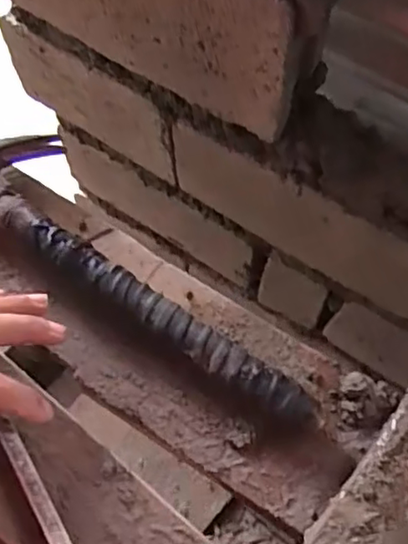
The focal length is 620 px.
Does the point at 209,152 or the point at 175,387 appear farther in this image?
the point at 209,152

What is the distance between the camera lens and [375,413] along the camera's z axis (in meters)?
0.423

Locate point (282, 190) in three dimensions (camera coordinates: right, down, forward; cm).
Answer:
(9.3, -9.7, 73.7)

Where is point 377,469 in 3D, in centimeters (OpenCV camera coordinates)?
(10.6, 12.0, 38.8)

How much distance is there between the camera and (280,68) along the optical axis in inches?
22.34

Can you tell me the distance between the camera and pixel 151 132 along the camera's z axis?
81.5 cm

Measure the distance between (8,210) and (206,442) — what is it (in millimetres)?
220

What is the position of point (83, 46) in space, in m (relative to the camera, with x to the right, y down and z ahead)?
(-0.143, -0.268, 0.729)

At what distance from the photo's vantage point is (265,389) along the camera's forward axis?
15.98 inches

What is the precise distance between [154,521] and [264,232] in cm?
52.6

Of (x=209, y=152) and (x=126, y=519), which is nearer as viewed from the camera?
(x=126, y=519)

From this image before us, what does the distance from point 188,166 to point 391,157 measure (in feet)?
0.970

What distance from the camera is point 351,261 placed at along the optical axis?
78.5cm

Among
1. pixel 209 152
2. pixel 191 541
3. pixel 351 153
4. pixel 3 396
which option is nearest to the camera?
pixel 3 396

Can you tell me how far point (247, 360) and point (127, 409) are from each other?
9.3 centimetres

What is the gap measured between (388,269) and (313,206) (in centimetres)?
11.7

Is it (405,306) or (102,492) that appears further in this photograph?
(405,306)

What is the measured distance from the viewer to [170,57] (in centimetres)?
64.9

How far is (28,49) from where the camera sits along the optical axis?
0.815 m

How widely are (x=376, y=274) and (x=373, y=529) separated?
43.9 cm

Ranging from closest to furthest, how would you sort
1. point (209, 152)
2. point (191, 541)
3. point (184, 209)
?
point (191, 541) → point (209, 152) → point (184, 209)

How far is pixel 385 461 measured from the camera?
390 mm

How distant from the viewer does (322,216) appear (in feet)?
2.420
